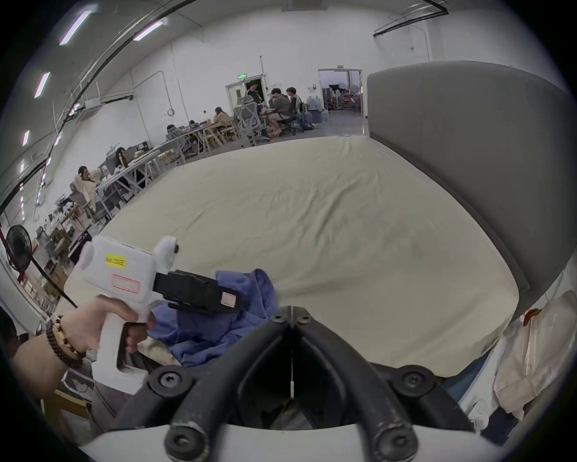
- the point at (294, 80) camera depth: 493.6 cm
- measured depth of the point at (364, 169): 69.1 cm
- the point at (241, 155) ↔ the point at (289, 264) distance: 110.1 cm
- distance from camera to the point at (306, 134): 388.1 cm
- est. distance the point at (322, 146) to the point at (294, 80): 633.1 cm
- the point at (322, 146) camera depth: 105.1 cm
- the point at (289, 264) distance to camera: 37.7 cm
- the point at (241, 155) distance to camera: 120.4 cm
